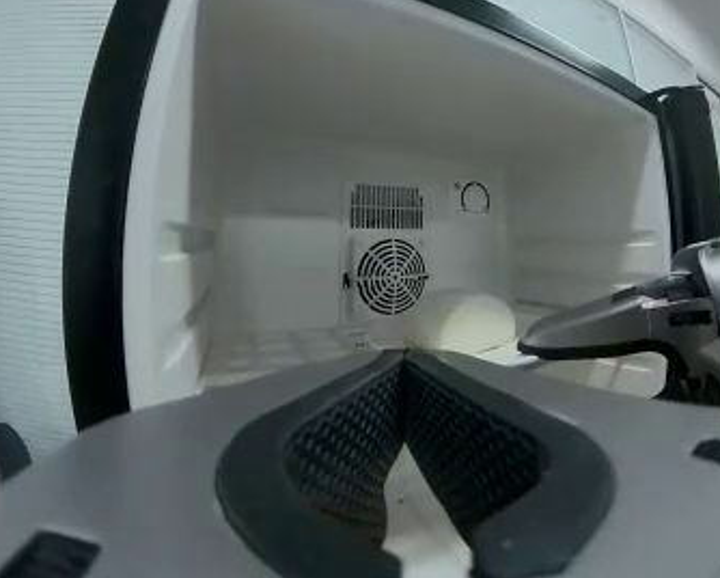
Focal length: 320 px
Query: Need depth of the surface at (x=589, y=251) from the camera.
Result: 28.3 cm.
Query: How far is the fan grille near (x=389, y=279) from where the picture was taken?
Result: 33.7 cm.
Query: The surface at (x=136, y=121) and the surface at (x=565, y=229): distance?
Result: 36.8 cm.
